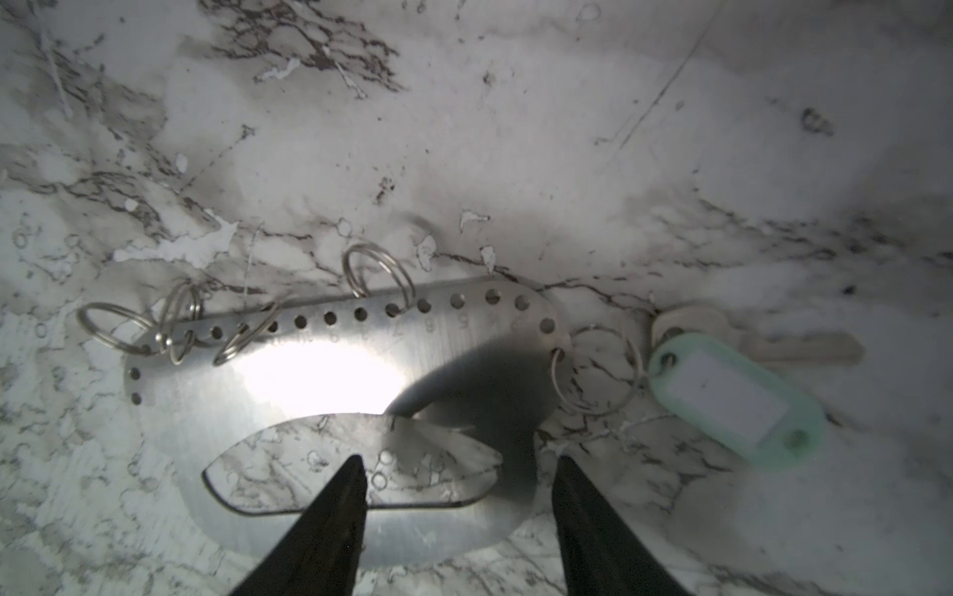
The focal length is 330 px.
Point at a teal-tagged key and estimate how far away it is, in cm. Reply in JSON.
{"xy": [716, 390], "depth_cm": 9.3}
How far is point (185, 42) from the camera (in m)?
0.11
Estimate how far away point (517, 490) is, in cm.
10.3
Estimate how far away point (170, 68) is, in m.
0.11
